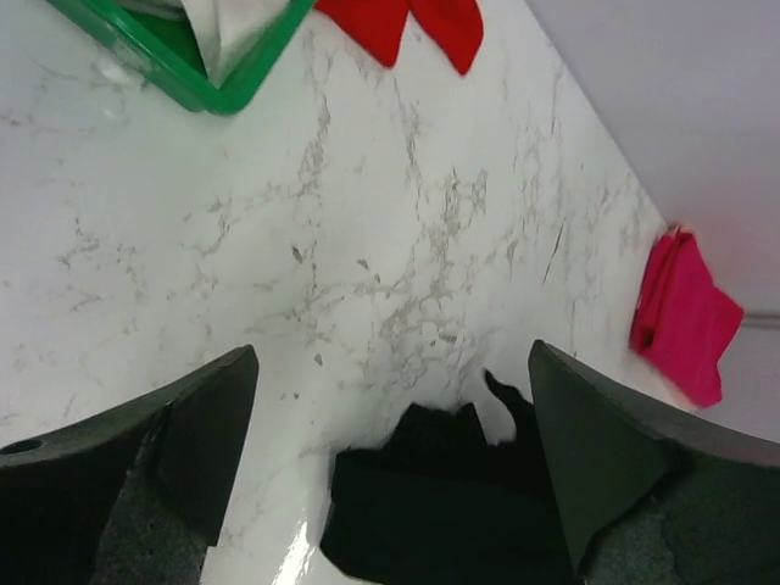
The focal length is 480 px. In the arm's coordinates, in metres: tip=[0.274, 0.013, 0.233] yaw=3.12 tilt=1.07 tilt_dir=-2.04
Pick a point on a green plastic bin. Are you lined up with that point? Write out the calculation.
Green plastic bin: pixel (159, 48)
Where the gripper would land if it went straight down: (190, 329)
Gap right in the image ~ -0.036 m
Gap up in the image ~ 0.157 m
Image right, in the arm's axes = (cos(yaw), sin(yaw)) = (cos(3.12), sin(3.12)) = (-1.000, 0.022)
Image up, in the arm's axes = (-sin(yaw), cos(yaw)) = (-0.022, -1.000)
Move = gap right * image right + gap up * image up = -0.036 * (-1.000, 0.022) + 0.157 * (-0.022, -1.000) = (0.033, -0.158) m
Goal = tip + move = (0.274, 0.013) + (0.033, -0.158) = (0.307, -0.145) m
Length of the move = sqrt(0.033**2 + (-0.158)**2) = 0.161 m
Lined up (within 0.02 m)? 0.161 >= 0.02, so no
